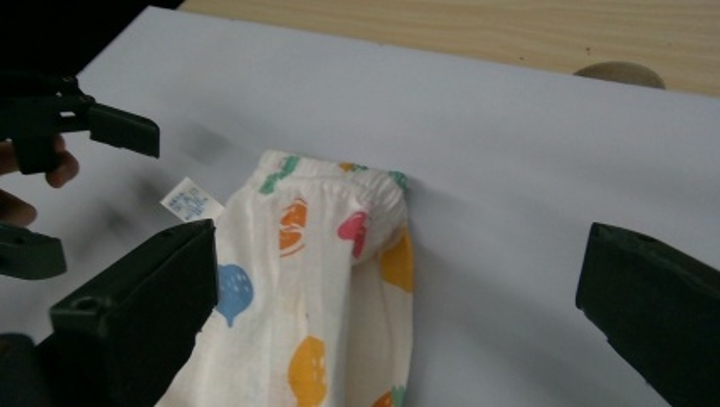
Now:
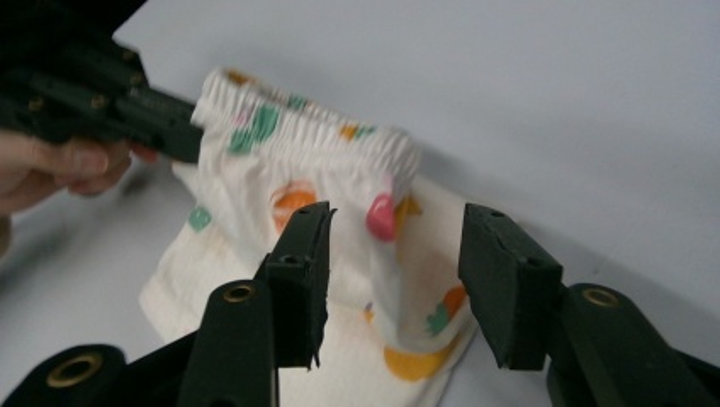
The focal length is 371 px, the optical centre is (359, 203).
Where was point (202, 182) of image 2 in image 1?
moved
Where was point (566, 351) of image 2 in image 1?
on the gripper
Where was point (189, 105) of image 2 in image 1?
moved
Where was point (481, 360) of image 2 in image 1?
out of view
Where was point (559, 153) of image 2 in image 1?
out of view
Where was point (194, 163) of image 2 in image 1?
moved
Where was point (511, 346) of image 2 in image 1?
on the gripper
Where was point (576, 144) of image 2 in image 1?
out of view
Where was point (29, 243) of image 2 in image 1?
out of view
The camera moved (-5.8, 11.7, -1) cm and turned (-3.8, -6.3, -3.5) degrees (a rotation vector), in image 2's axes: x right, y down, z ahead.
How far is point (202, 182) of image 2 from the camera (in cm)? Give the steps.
In image 1: it moved, so can't triangulate
Depth by eye ≈ 16.5 cm
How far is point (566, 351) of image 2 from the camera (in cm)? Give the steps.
In image 1: it moves with the camera, so can't triangulate
Depth by eye ≈ 6.5 cm
